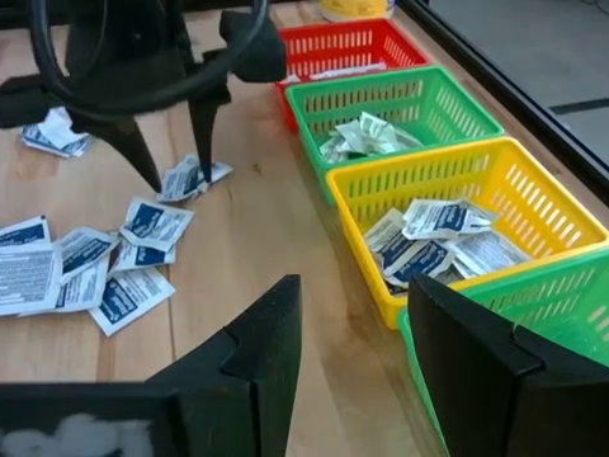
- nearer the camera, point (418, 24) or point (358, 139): point (358, 139)
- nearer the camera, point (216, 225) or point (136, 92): point (136, 92)
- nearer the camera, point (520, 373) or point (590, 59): point (520, 373)
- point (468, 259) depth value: 10.5 inches
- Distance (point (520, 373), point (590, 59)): 116.7 inches
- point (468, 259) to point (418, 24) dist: 17.3 inches
